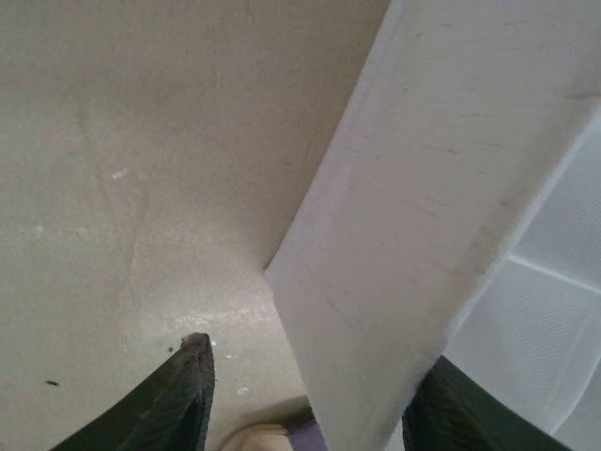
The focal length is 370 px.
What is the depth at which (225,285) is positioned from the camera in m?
0.17

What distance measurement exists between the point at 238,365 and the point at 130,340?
5.5 centimetres

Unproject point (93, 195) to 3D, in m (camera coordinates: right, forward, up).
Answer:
(-0.078, 0.139, 0.010)

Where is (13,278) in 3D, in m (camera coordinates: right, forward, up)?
(-0.110, 0.141, -0.022)

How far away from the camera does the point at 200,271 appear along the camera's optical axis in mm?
163

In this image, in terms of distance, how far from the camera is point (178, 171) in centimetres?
14.5

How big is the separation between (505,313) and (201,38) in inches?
7.50

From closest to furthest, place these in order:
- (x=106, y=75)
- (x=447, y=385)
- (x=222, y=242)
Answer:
1. (x=447, y=385)
2. (x=106, y=75)
3. (x=222, y=242)

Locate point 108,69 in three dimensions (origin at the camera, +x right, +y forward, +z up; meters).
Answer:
(-0.066, 0.127, 0.053)

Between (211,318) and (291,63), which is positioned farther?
(211,318)

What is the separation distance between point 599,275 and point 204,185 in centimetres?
21.1

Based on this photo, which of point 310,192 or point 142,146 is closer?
point 142,146

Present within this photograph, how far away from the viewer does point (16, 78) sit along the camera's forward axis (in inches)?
4.71

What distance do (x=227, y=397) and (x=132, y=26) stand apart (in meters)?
0.17

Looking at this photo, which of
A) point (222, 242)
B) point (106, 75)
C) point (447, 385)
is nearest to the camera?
point (447, 385)

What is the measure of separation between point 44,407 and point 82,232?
3.42 inches

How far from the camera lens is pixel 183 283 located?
6.39 inches

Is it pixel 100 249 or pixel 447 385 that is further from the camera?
pixel 100 249

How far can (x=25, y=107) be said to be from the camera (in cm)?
12.3

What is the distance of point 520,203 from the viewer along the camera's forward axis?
0.07m

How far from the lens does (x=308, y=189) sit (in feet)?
0.54

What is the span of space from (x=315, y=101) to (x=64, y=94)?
9.3 centimetres

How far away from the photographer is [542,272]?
192 millimetres
